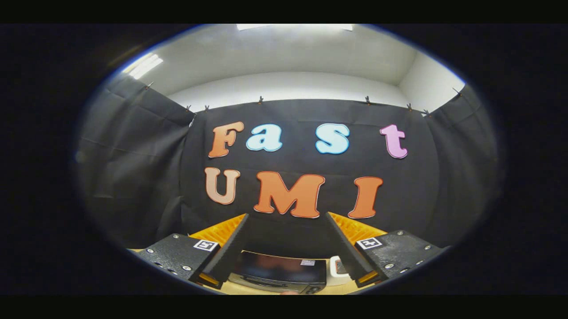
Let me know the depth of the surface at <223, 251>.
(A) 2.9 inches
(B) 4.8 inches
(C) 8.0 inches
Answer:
A
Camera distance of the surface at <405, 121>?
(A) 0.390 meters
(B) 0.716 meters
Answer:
B
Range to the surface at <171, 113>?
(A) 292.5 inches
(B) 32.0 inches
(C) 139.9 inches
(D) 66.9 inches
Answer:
B
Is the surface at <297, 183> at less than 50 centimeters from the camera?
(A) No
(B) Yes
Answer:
A
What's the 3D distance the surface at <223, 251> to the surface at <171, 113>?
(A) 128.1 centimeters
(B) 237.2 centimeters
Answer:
A
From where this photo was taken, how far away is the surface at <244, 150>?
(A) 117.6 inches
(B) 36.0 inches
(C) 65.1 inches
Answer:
B
